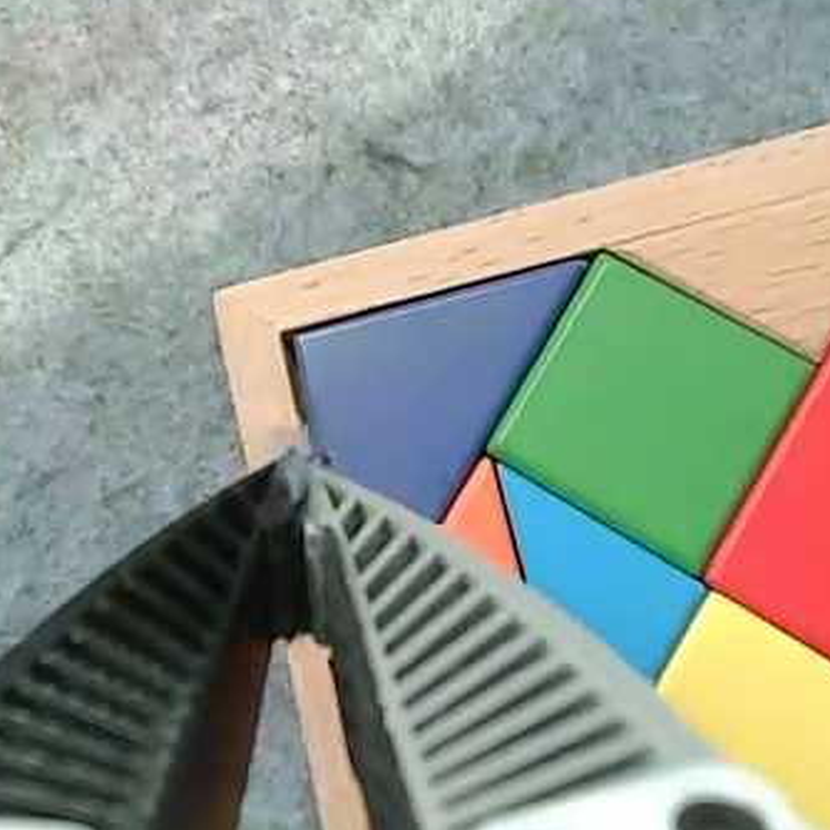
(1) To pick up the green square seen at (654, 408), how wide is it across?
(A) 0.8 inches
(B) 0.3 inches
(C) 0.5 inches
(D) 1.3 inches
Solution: D
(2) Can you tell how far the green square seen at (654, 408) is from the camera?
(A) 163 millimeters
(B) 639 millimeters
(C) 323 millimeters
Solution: A
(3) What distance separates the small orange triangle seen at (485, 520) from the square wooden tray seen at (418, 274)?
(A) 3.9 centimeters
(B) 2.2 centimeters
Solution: A
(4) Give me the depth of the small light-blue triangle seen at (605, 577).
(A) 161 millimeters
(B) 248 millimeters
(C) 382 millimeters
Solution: A
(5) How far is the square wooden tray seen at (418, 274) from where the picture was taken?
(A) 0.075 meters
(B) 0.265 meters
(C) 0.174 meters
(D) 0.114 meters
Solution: C
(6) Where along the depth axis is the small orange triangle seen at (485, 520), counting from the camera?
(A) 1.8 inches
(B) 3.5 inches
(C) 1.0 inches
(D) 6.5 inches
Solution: D
